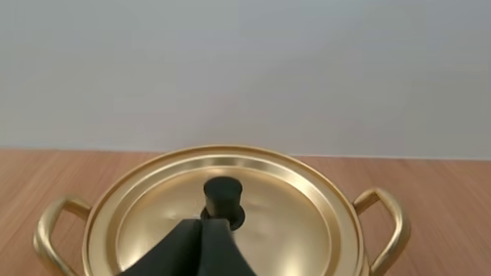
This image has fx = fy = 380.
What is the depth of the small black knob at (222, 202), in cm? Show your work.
Physical size ≈ 1.9 cm
Opposite edges: (205, 204), (239, 202)
Apparent size = √((239 - 205)² + (204 - 202)²) = 34 px
Distance from the camera = focal length × physical size / apparent size = 380 × 1.9 / 34 = 21.2 cm
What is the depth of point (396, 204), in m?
0.22
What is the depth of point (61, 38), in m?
0.38
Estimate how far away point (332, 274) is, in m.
0.20
